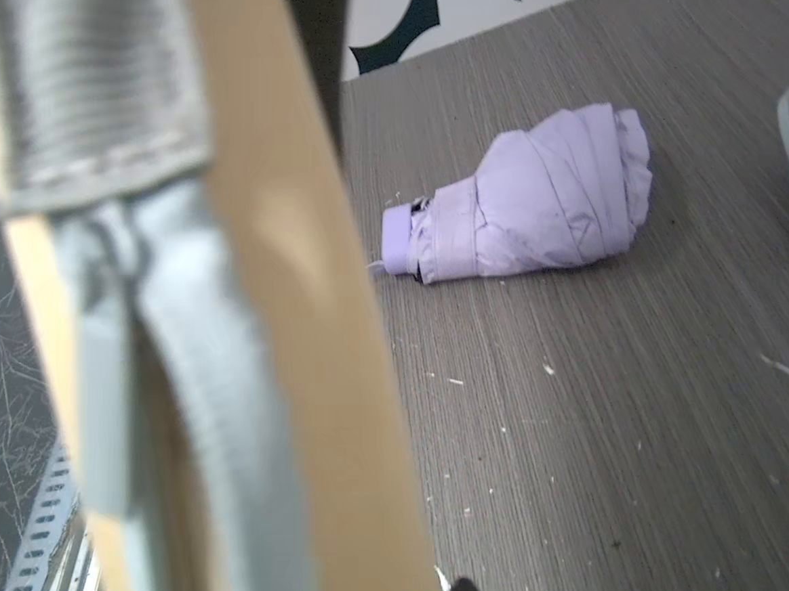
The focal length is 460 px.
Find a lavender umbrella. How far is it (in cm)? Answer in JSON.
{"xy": [524, 210], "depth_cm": 29.7}
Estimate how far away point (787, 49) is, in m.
0.371
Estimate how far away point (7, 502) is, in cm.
36.0
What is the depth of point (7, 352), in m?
0.459
